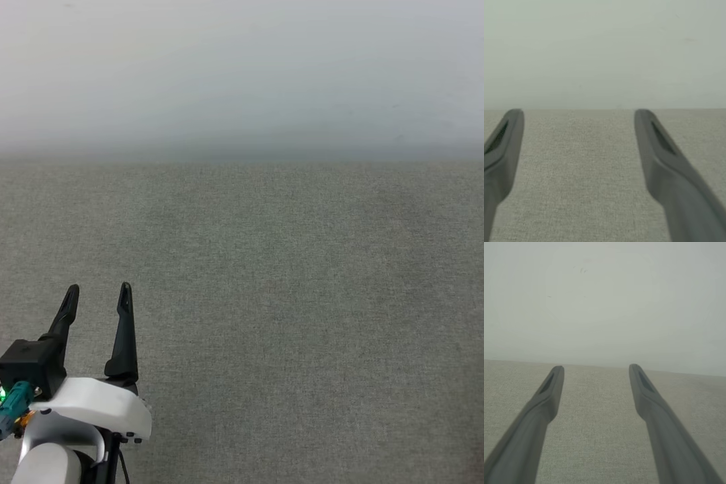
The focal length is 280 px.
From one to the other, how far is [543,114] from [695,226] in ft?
1.378

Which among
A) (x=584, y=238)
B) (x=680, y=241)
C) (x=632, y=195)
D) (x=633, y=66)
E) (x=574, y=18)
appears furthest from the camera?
(x=633, y=66)

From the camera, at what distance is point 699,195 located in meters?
0.075

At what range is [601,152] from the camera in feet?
1.194

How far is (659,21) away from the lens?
56.5 centimetres

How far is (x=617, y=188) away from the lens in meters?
0.310

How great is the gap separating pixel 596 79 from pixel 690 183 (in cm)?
56.7

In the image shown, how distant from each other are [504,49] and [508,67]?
4.5cm

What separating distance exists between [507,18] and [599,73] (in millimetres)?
235

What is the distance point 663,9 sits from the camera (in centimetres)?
55.3

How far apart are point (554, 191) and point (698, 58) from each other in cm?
44.6

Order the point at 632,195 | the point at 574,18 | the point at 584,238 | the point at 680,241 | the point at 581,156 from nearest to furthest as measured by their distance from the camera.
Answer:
the point at 680,241
the point at 584,238
the point at 632,195
the point at 581,156
the point at 574,18

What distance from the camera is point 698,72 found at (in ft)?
2.040

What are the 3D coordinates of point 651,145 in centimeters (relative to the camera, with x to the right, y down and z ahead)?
(1.4, 0.7, 9.0)

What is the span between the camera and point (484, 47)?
0.595 meters

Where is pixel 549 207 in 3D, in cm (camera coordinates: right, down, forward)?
(-5.8, 8.9, 28.7)

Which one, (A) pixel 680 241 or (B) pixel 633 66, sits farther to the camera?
(B) pixel 633 66

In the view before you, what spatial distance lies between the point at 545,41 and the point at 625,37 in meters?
0.174

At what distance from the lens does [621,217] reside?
27.9 cm

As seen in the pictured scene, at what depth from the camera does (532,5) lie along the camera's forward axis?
0.549m

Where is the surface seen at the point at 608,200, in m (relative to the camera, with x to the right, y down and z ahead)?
(0.003, 0.082, 0.296)

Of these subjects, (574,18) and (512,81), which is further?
(512,81)

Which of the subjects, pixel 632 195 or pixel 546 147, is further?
pixel 546 147
